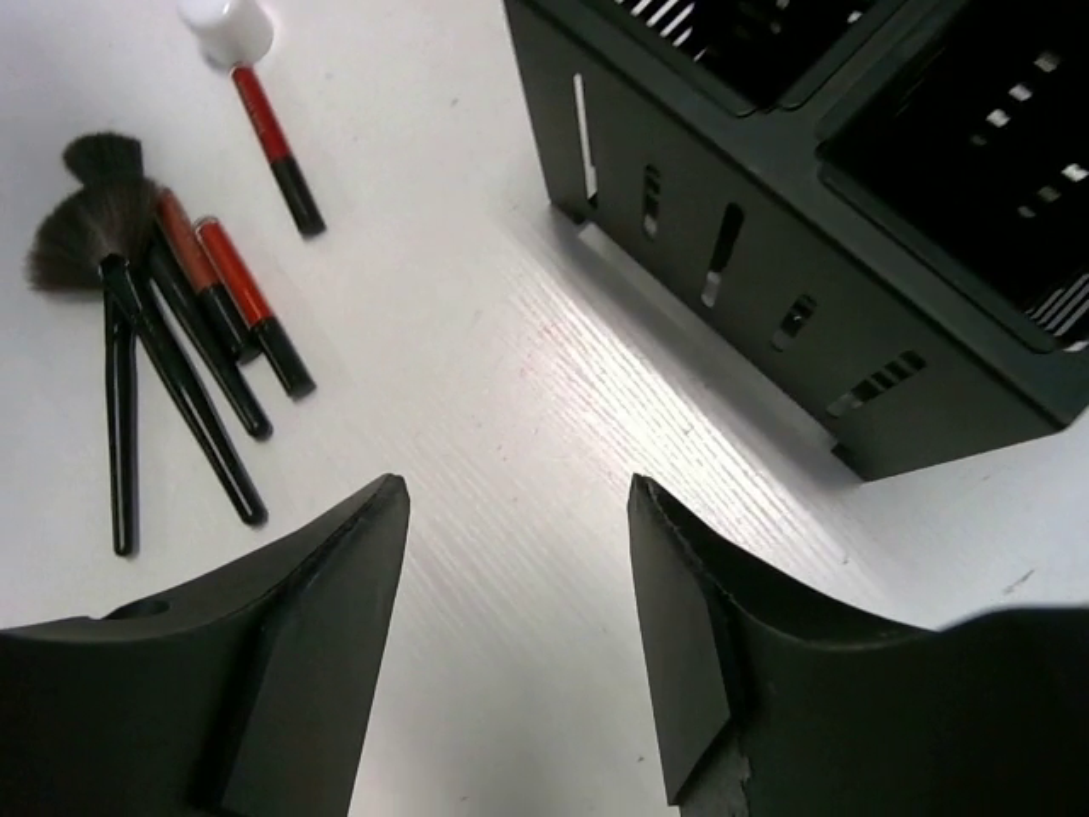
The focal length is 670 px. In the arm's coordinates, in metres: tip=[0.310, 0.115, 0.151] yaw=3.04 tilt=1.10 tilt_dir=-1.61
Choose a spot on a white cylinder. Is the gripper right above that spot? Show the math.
White cylinder: pixel (232, 29)
Going straight down, the gripper lands at: (568, 526)
Offset right in the image ~ -0.167 m
Offset up in the image ~ 0.243 m
Image right, in the arm's axes = (cos(yaw), sin(yaw)) = (cos(3.04), sin(3.04)) = (-0.995, 0.101)
Image up, in the arm's axes = (-sin(yaw), cos(yaw)) = (-0.101, -0.995)
Move = offset right * image right + offset up * image up = -0.167 * (-0.995, 0.101) + 0.243 * (-0.101, -0.995) = (0.142, -0.259) m
New position = tip + move = (0.310, 0.115) + (0.142, -0.259) = (0.452, -0.144) m
Distance to move = sqrt(0.142**2 + (-0.259)**2) = 0.295 m
Lined up (within 0.02 m)? 0.295 >= 0.02, so no
